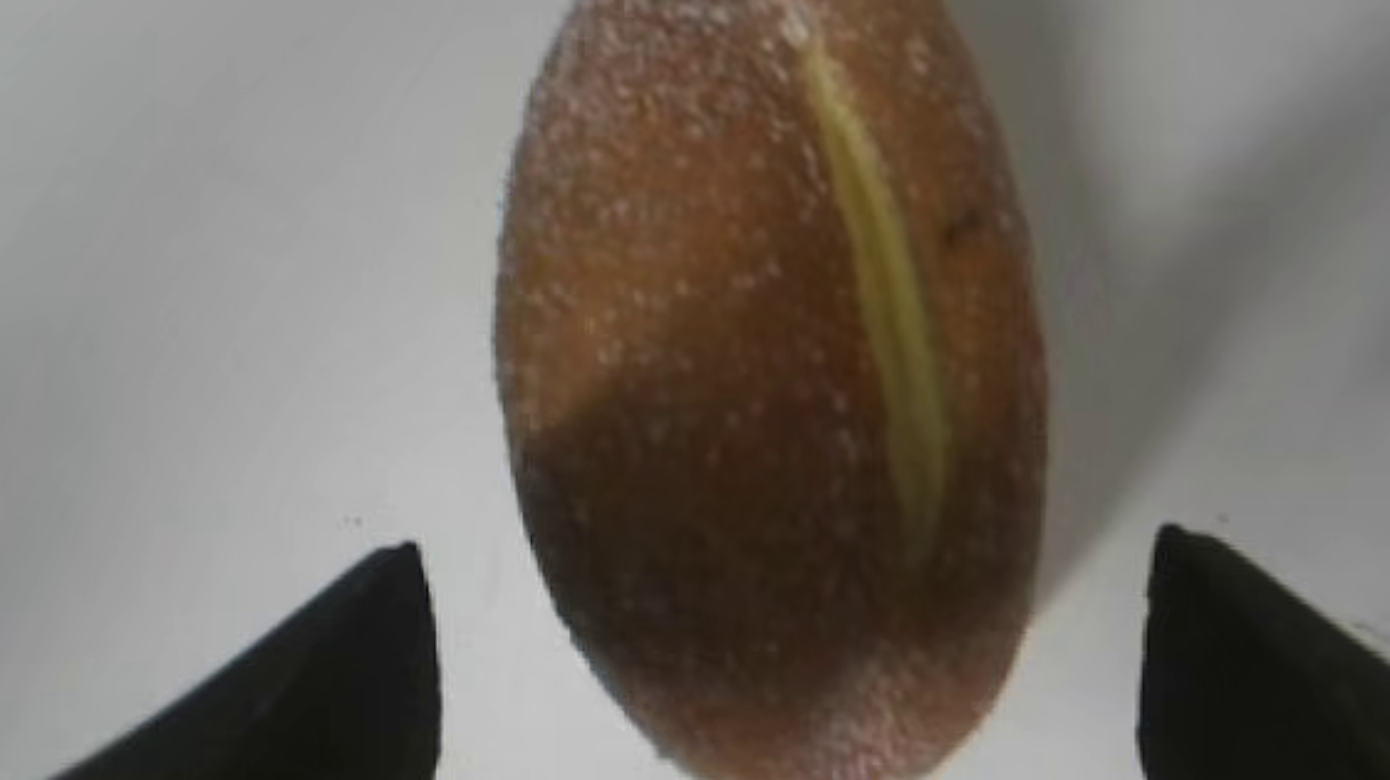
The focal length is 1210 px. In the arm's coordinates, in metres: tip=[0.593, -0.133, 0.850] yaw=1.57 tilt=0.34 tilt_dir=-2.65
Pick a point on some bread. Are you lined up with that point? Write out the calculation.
Bread: pixel (771, 325)
Spot straight below the gripper: (791, 614)
Gap right in the picture ≈ -0.001 m
Gap up in the picture ≈ 0.030 m
Picture right, in the arm's axes = (cos(yaw), sin(yaw)) = (cos(1.57), sin(1.57)) = (0.001, 1.000)
Picture up, in the arm's axes = (-sin(yaw), cos(yaw)) = (-1.000, 0.001)
Move = gap right * picture right + gap up * picture up = -0.001 * (0.001, 1.000) + 0.030 * (-1.000, 0.001) = (-0.030, -0.001) m
New position = tip + move = (0.593, -0.133) + (-0.030, -0.001) = (0.563, -0.134) m
Length of the move = sqrt((-0.030)^2 + (-0.001)^2) = 0.030 m
Lined up (within 0.02 m)? 0.030 >= 0.02, so no
